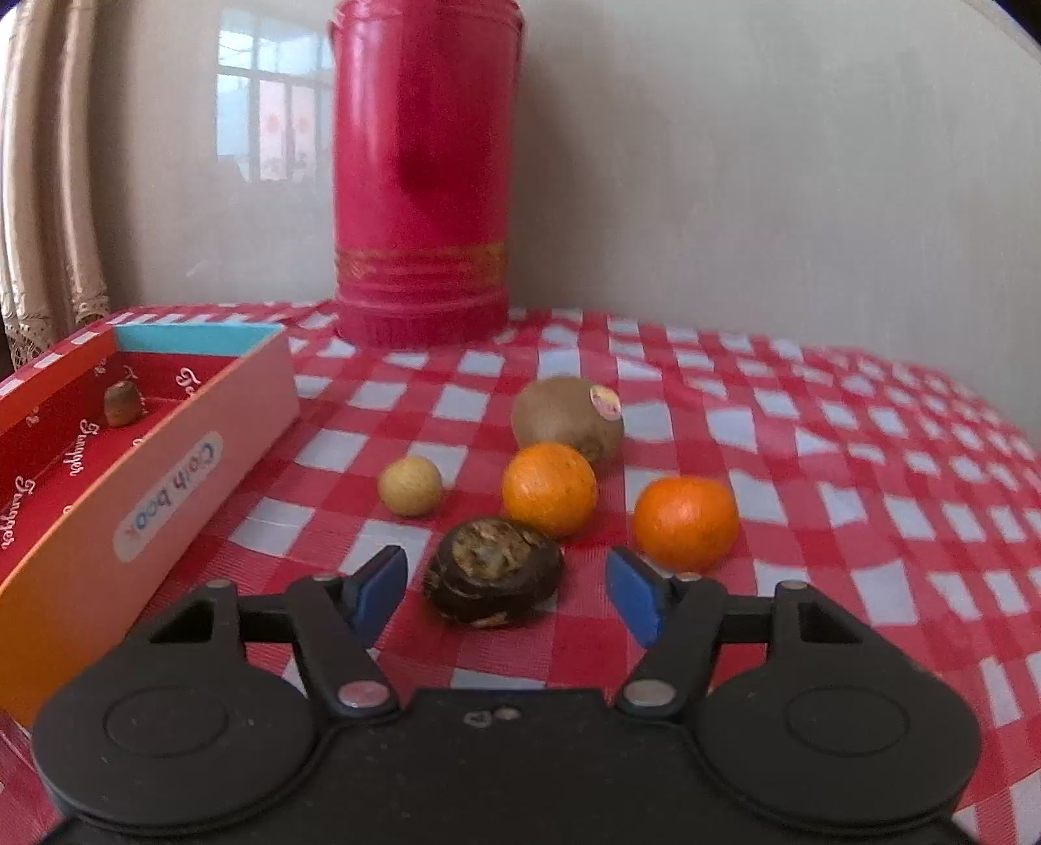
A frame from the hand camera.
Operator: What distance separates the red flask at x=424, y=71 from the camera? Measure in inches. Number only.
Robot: 9.2
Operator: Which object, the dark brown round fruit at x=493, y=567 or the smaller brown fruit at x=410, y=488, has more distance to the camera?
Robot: smaller brown fruit
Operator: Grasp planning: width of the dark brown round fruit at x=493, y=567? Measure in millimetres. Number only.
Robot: 41
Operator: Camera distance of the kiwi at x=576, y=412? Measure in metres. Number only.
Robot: 0.214
